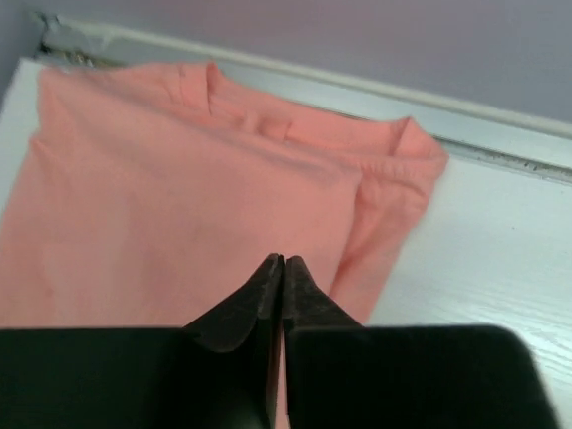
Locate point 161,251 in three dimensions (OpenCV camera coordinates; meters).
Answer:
(-0.077, 0.023, 0.245)

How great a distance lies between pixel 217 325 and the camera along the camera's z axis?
0.081 m

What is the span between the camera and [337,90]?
0.282m

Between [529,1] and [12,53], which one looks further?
[12,53]

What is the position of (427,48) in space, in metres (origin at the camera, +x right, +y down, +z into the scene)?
(0.082, -0.097, 0.223)

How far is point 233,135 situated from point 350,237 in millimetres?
100

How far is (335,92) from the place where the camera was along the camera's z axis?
11.11 inches

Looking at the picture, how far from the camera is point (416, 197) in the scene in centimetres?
23.7

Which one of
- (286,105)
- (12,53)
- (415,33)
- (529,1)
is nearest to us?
(529,1)

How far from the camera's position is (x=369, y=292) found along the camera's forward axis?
0.817ft

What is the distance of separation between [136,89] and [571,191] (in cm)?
29.9

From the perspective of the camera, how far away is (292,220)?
25.0 cm

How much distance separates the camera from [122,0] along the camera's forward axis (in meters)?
0.283

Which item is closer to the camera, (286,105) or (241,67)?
(286,105)

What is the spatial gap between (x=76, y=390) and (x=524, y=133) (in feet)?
0.953

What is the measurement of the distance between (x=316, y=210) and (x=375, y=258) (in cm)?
5.0

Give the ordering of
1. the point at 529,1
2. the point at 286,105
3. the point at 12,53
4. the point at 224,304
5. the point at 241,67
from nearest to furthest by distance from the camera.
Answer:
the point at 224,304, the point at 529,1, the point at 286,105, the point at 241,67, the point at 12,53

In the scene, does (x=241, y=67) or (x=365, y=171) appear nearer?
(x=365, y=171)

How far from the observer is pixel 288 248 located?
24.7 centimetres

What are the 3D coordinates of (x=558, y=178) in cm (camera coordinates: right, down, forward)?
(17.8, -2.3, 24.6)

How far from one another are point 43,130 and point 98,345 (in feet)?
0.911

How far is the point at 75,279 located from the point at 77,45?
20.0 centimetres

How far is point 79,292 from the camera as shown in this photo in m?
0.252
